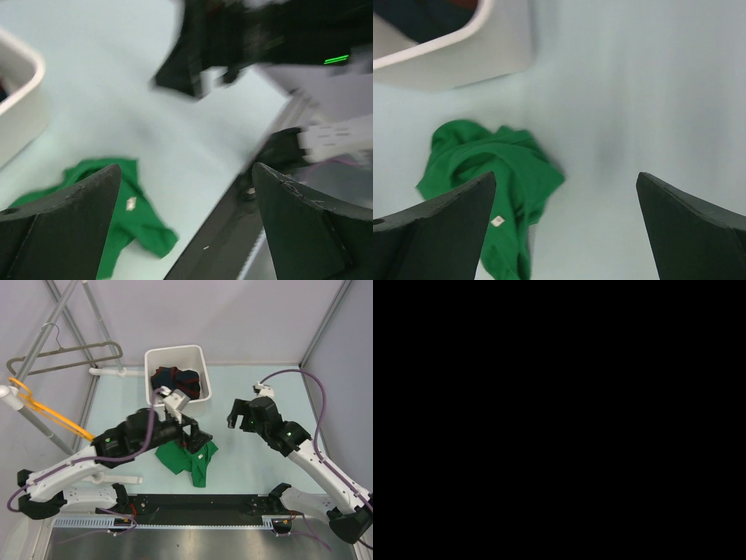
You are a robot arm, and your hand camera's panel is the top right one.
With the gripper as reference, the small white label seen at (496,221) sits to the left.
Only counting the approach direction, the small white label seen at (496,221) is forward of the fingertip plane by 5.5 centimeters.
